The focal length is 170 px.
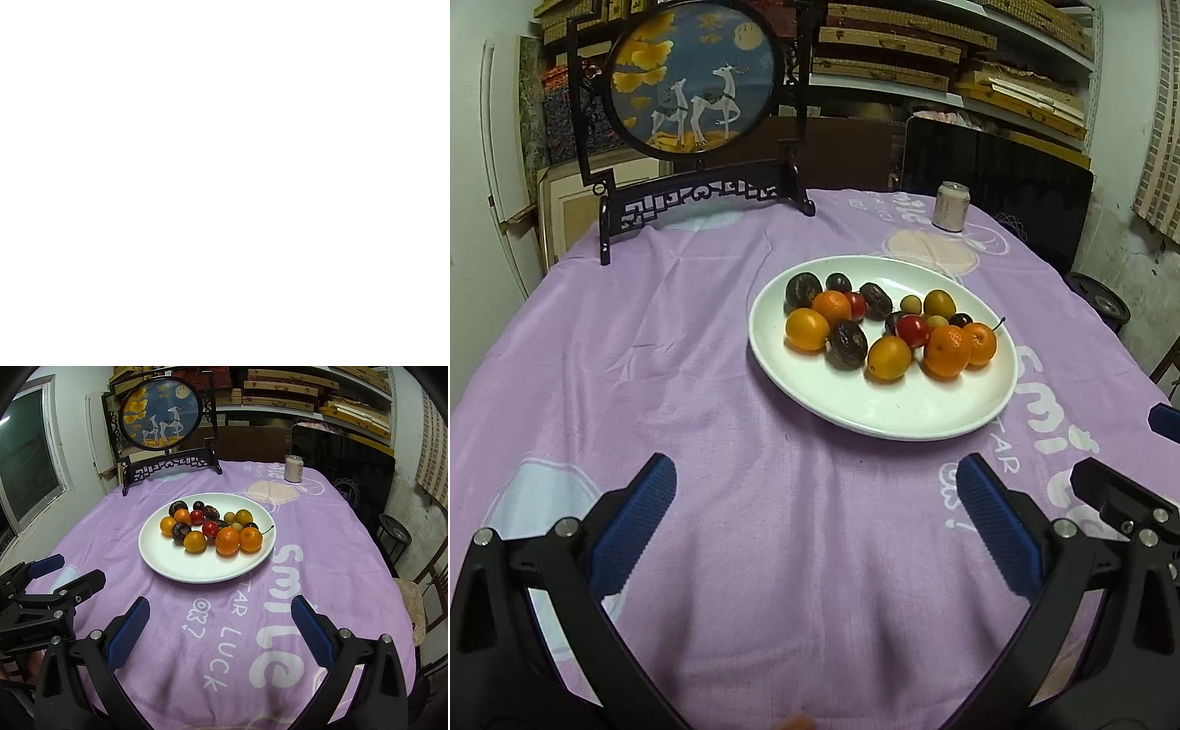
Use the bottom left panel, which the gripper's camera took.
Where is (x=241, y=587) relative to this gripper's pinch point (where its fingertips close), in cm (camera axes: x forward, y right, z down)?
(12.5, 2.8, 2.2)

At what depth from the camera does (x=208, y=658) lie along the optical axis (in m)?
0.18

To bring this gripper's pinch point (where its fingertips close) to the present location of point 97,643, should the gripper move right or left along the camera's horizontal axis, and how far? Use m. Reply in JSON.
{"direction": "left", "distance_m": 0.058}

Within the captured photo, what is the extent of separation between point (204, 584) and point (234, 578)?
4.7cm

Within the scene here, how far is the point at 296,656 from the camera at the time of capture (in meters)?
0.17

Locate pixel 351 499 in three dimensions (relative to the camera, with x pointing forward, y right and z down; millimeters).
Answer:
(1062, 1045, -399)

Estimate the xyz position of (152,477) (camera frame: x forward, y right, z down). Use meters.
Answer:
(0.622, -0.287, -0.291)

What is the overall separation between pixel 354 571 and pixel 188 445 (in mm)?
1350

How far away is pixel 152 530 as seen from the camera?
1.091ft

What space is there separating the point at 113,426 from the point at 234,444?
3.012 ft

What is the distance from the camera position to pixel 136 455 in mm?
1224

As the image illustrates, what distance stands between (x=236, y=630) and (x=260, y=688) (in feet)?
0.28

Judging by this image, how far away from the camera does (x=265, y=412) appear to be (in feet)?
3.14

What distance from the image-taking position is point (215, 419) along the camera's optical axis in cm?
51.5

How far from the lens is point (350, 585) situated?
0.23 m

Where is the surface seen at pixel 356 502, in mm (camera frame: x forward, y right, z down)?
(1059, 1107, -381)

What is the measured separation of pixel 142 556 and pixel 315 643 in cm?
26.0

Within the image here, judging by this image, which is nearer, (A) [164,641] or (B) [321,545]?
(A) [164,641]

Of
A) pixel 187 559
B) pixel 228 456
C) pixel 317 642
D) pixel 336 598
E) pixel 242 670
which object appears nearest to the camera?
pixel 317 642

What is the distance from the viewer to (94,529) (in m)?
0.39

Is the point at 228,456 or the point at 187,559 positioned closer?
the point at 187,559

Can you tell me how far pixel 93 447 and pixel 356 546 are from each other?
1.78 metres

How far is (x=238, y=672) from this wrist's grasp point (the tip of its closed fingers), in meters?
0.12

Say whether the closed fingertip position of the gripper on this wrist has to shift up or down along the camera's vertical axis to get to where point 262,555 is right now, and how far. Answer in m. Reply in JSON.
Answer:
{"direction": "up", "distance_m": 0.027}

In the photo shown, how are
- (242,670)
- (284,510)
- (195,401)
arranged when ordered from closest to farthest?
(242,670), (284,510), (195,401)

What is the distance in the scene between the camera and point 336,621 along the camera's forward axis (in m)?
0.19

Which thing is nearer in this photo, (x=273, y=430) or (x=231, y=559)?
(x=231, y=559)
